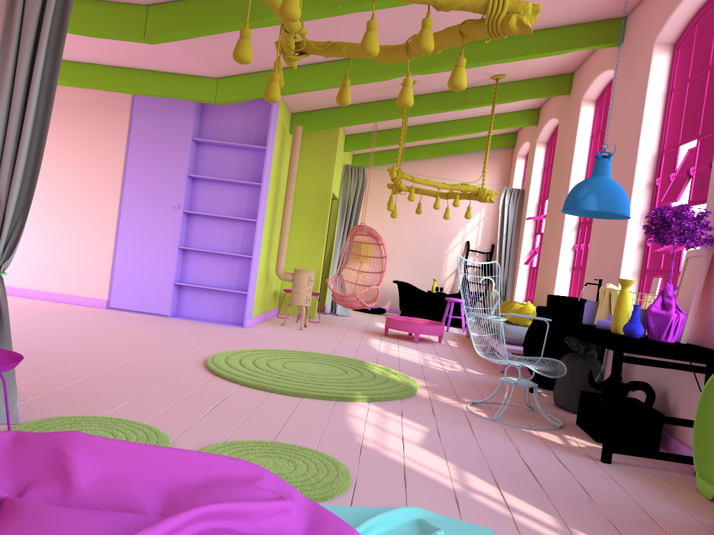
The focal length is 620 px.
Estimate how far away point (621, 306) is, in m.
4.234
